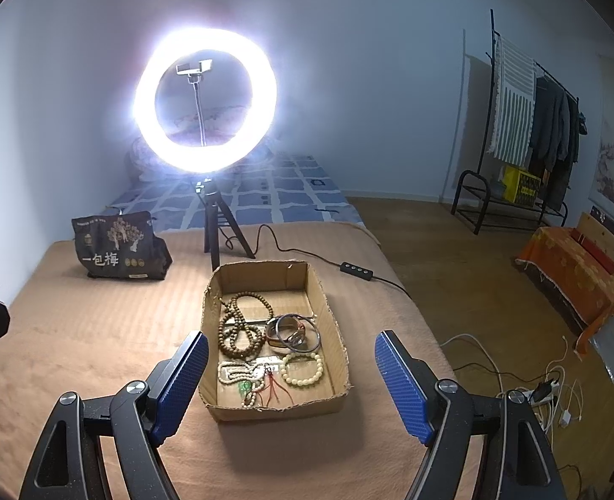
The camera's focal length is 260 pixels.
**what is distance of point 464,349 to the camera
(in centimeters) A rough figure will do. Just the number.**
74

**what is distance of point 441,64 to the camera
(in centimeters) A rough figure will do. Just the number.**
136

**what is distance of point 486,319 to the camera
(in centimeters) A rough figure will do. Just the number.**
86

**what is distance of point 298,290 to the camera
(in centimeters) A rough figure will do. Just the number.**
47

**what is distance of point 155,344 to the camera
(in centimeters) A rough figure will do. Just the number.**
34

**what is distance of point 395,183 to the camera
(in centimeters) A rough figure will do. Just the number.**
186

